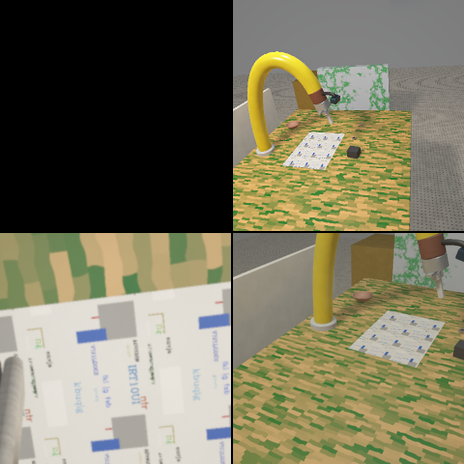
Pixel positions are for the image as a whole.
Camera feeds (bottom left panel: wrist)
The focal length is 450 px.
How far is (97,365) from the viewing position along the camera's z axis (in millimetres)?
286

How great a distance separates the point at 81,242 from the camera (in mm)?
263

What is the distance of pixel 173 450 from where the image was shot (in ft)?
1.009

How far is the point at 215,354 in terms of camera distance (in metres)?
0.289

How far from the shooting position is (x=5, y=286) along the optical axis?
0.879 ft
